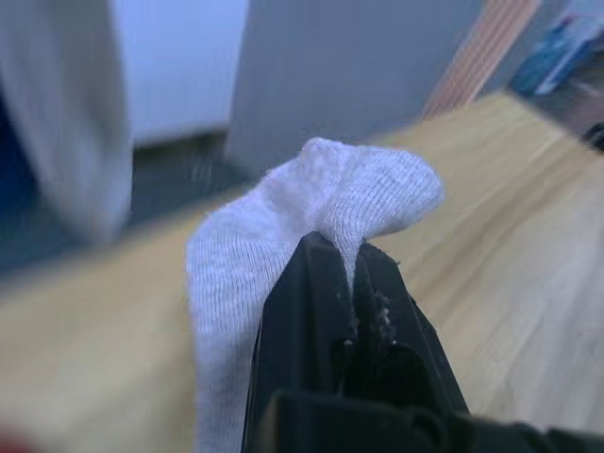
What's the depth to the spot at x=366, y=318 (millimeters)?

Close to 67 millimeters.

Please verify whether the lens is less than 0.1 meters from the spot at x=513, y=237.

nope

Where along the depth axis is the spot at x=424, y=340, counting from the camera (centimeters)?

The camera is 6.4 centimeters from the spot at x=424, y=340.

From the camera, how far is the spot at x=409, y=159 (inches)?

Estimated at 3.9 inches.

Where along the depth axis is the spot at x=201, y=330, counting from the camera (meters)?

Its depth is about 0.090 meters.

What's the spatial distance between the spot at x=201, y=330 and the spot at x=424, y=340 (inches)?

2.1 inches or so.

